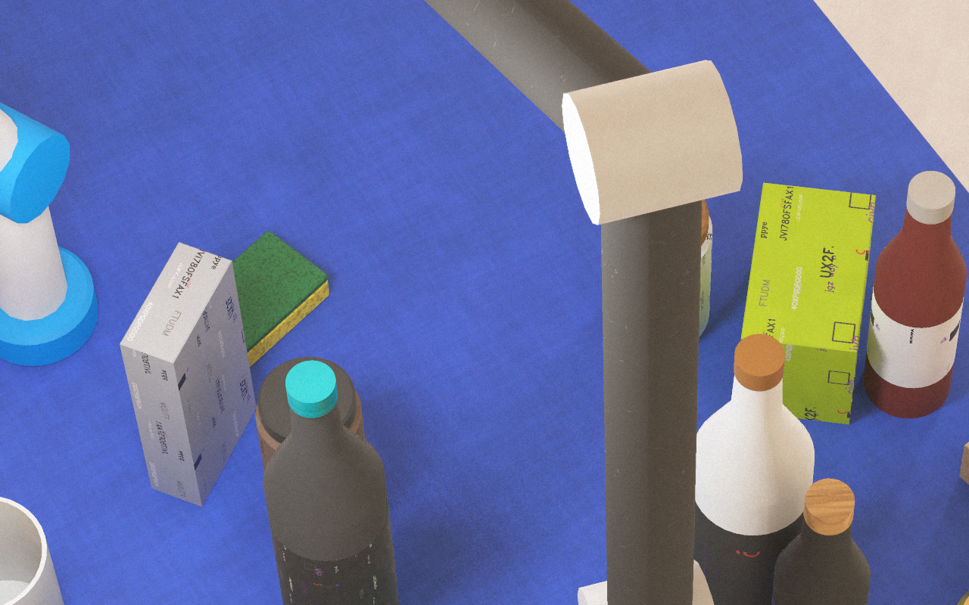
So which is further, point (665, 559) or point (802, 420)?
point (802, 420)
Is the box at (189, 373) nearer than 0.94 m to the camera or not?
nope
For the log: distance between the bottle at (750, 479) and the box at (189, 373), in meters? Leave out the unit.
0.38
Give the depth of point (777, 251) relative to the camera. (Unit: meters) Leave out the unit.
2.37
